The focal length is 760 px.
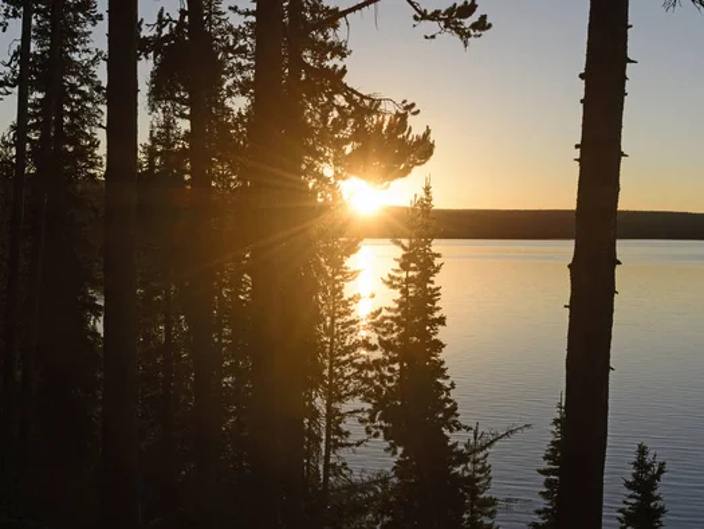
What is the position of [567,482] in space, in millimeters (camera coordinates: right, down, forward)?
(2090, 2110, 7322)

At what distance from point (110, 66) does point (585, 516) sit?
7047mm

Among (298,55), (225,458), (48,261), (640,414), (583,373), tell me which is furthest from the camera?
(640,414)

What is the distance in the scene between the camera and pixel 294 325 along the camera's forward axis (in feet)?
57.8

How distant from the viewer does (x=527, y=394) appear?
53.4m

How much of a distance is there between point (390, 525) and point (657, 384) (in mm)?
40633

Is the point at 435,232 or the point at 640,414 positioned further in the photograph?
the point at 640,414

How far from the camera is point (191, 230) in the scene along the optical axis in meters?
18.6

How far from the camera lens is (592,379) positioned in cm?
722

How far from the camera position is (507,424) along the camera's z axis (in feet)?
151

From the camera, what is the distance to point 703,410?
48.9 meters

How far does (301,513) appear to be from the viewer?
46.4ft

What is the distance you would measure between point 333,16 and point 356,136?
1978 millimetres

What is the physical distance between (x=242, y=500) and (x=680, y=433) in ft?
121

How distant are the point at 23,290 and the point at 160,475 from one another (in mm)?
14582

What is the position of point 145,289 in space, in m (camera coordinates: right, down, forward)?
(-8.95, 1.07, 32.73)

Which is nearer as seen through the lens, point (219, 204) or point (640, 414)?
point (219, 204)

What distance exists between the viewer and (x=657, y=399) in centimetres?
5262

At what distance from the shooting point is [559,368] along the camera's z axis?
2446 inches

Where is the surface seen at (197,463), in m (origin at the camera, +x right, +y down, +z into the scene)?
(-3.29, 4.24, 16.08)

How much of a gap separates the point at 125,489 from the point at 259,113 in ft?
17.0

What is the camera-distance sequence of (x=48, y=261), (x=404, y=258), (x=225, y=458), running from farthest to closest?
(x=404, y=258) → (x=48, y=261) → (x=225, y=458)

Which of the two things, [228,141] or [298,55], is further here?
[228,141]
